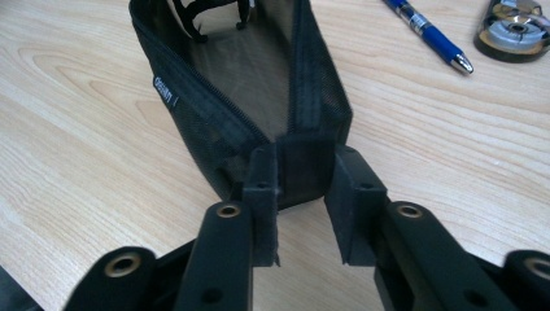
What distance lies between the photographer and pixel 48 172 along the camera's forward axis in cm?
18.8

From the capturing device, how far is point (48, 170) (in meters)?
0.190

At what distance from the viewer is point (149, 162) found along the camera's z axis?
7.33 inches

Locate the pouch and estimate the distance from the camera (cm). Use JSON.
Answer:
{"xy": [260, 83], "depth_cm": 21.8}

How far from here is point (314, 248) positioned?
144 millimetres

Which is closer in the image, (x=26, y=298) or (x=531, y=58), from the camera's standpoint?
(x=26, y=298)

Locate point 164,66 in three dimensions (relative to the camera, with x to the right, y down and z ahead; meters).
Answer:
(-0.045, -0.036, 0.116)

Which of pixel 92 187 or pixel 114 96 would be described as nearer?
pixel 92 187

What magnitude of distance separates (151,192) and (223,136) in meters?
0.095

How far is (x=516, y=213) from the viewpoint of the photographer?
0.478ft

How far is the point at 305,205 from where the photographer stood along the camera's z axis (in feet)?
0.522

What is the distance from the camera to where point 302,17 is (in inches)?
4.65

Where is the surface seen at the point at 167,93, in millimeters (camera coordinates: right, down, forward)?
(-45, -26, 119)

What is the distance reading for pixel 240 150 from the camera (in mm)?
101

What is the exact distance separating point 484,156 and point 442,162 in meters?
0.025

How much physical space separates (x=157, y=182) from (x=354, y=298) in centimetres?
13.0

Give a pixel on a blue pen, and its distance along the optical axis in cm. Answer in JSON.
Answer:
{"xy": [428, 33], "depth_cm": 22.7}

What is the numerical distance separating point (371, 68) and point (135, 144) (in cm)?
18.5

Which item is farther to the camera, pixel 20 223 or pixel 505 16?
pixel 505 16
